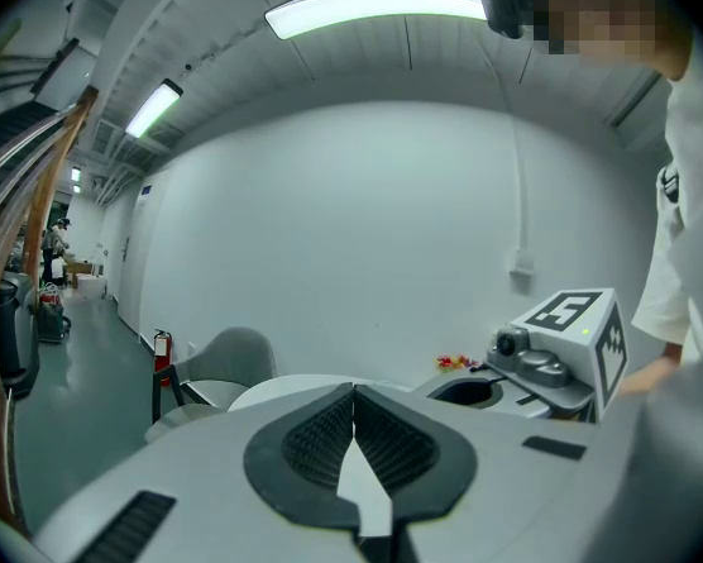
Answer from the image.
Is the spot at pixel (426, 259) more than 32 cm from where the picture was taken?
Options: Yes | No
Yes
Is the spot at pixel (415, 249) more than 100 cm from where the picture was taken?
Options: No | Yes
No
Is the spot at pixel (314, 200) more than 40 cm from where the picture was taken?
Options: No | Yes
Yes
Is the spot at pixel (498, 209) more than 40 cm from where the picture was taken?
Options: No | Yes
Yes
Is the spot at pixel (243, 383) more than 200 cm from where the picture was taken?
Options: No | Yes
No
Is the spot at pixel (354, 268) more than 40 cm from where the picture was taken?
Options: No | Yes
Yes
